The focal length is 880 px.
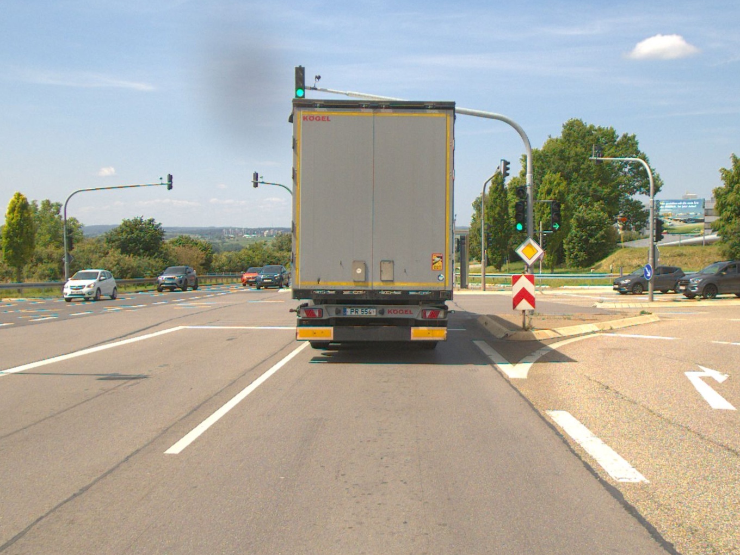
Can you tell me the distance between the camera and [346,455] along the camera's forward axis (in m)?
7.24

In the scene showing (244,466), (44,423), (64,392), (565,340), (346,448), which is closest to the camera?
(244,466)

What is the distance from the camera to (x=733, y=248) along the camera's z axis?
6639 cm

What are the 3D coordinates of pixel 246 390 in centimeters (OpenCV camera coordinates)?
(-150, 131, 1080)

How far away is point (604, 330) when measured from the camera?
70.3 ft

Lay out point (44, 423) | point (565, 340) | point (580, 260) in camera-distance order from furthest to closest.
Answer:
point (580, 260)
point (565, 340)
point (44, 423)

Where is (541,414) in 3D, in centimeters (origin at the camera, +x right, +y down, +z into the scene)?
(181, 138, 920)

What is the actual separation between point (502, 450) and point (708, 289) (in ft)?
118

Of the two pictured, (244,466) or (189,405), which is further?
(189,405)

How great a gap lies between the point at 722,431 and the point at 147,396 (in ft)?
20.4

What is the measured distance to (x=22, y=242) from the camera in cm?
5447

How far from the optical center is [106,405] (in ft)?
31.3

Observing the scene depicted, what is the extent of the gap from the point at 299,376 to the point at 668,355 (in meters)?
7.39

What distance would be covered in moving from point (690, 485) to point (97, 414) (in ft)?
19.1

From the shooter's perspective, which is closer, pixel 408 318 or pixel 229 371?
pixel 229 371

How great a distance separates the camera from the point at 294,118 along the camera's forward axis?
12967 millimetres

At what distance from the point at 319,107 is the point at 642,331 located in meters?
11.6

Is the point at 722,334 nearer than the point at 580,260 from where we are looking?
Yes

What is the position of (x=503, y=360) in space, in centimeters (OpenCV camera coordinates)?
(222, 132, 1456)

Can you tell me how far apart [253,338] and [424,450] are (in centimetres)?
1184

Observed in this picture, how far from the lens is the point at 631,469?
260 inches

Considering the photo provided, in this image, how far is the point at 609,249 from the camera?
75.2 metres

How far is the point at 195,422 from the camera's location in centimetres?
864
